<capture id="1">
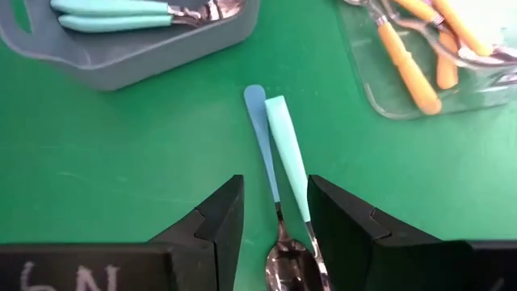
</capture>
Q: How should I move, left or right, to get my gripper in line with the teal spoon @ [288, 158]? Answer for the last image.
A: The teal spoon @ [288, 158] lies to the gripper's right.
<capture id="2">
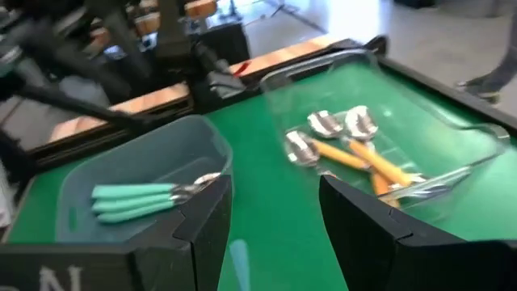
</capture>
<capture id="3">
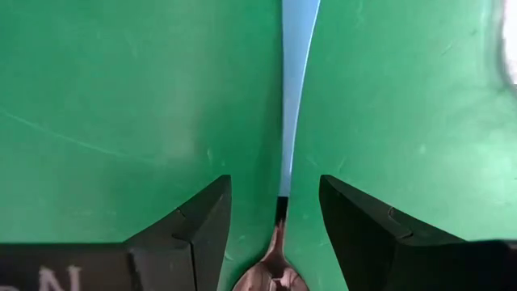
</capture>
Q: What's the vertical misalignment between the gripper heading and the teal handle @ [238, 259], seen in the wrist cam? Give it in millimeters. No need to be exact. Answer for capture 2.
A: Measured in the wrist cam image, the teal handle @ [238, 259]'s vertical distance from the end effector's aim line is 171 millimeters down.
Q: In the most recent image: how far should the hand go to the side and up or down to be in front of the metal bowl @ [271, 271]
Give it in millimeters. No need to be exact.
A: Aiming the tool tip at the metal bowl @ [271, 271] without moving forward requires 4 millimeters left and 42 millimeters down.
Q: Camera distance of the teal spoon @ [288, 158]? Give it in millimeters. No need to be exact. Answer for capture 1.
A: The range from the camera to the teal spoon @ [288, 158] is 226 millimeters.
